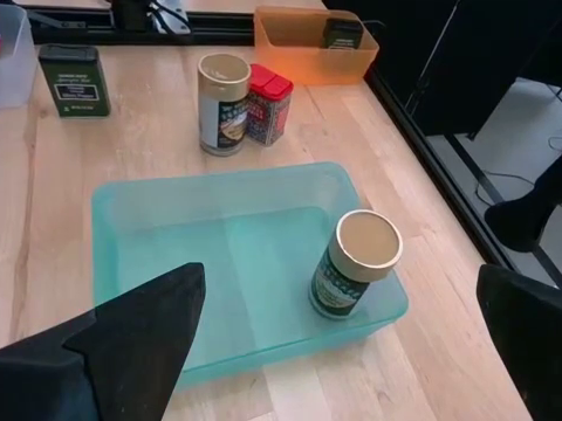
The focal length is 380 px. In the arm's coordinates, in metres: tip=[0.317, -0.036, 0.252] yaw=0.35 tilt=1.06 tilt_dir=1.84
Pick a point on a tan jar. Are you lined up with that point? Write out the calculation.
Tan jar: pixel (353, 263)
Spot straight below the gripper: below the image
Gap right in the image ≈ 0.049 m
Gap up in the image ≈ 0.106 m
Image right, in the arm's axes = (cos(yaw), sin(yaw)) = (cos(0.35), sin(0.35)) = (0.939, 0.343)
Image up, in the arm's axes = (-sin(yaw), cos(yaw)) = (-0.343, 0.939)
Move = gap right * image right + gap up * image up = 0.049 * (0.939, 0.343) + 0.106 * (-0.343, 0.939) = (0.010, 0.116) m
New position = tip + move = (0.317, -0.036) + (0.010, 0.116) = (0.327, 0.080) m
Distance to move = sqrt(0.010^2 + 0.116^2) = 0.116 m
Lined up (within 0.02 m)? 0.116 >= 0.02, so no
